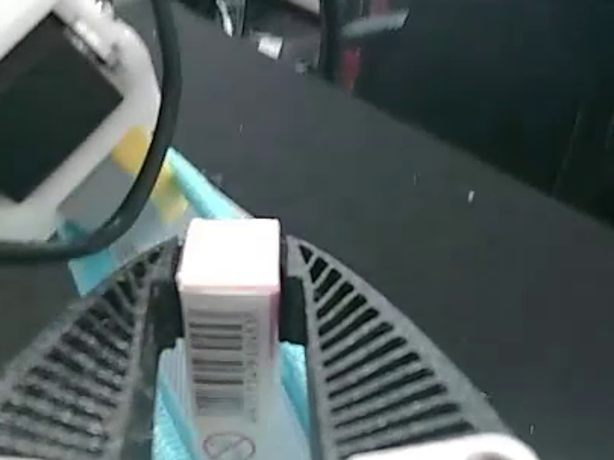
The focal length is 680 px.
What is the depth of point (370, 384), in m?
0.092
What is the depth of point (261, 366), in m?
0.131
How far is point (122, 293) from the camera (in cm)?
11.3
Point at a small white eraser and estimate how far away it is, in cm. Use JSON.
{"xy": [226, 330], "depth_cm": 12.5}
